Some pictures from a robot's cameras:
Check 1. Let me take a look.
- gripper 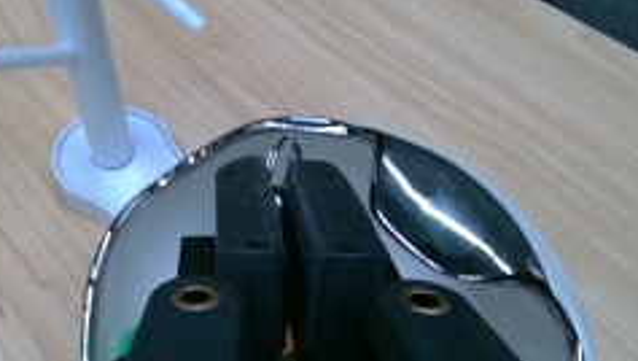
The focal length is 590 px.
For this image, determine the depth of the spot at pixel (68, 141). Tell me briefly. Depth: 27.0 cm.
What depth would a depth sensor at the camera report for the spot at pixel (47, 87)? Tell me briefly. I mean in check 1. About 30.8 cm from the camera.
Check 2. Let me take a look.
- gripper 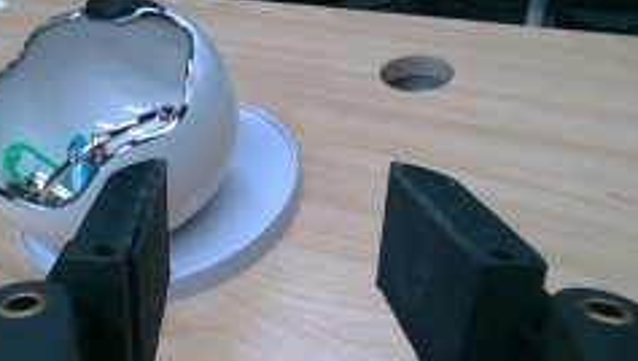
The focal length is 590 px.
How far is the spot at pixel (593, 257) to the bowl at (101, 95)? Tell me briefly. Just about 26.7 cm.
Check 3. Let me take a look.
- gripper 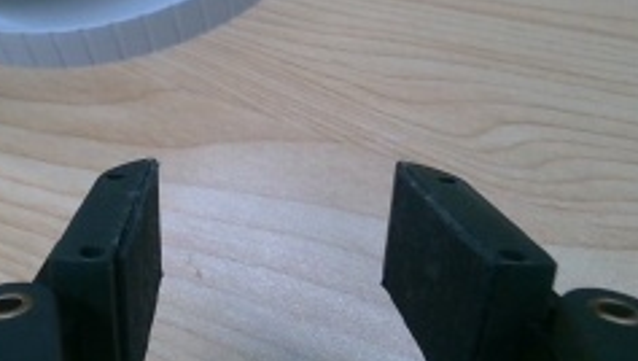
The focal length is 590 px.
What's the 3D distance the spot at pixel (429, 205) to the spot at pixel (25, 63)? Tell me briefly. Looks like 15.9 cm.
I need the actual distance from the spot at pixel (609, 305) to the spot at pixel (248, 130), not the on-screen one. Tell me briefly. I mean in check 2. Straight line: 30.4 cm.
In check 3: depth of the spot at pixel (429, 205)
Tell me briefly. Around 9.1 cm.
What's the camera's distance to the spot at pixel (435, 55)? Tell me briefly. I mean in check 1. Looks like 34.6 cm.
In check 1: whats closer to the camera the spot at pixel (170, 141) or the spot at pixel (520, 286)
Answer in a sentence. Pretty sure it's the spot at pixel (520, 286).
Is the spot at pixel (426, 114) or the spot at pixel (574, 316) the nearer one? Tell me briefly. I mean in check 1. the spot at pixel (574, 316)
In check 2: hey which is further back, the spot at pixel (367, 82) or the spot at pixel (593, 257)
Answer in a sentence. That would be the spot at pixel (367, 82).
